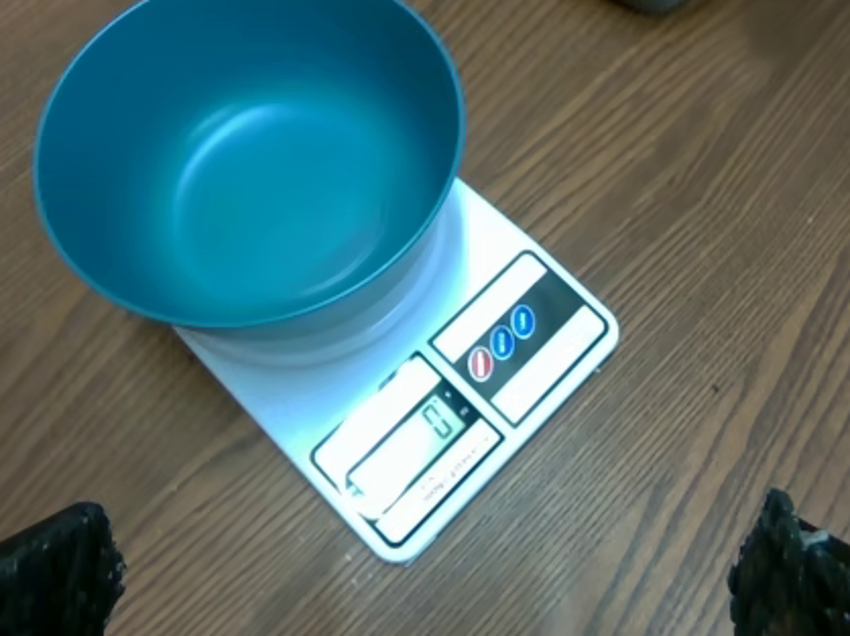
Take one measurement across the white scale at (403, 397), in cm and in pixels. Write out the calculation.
Actual span ≈ 15.2 cm
Opposite edges: (285, 455), (526, 233)
Span in pixels = sqrt((526 - 285)^2 + (455 - 233)^2) = 328 px
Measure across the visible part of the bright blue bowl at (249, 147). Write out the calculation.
Actual span ≈ 16.5 cm
Opposite edges: (54, 242), (442, 49)
Span in pixels = sqrt((442 - 54)^2 + (242 - 49)^2) = 433 px
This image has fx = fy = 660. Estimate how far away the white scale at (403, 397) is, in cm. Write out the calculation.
Depth = focal length * actual span / span in pixels = 660 * 15.2 / 328 = 30.6 cm
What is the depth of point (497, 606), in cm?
28.0
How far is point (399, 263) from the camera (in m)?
0.239
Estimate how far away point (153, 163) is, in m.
0.310
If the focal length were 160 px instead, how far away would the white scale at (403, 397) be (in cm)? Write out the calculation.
Depth = focal length * actual span / span in pixels = 160 * 15.2 / 328 = 7.4 cm
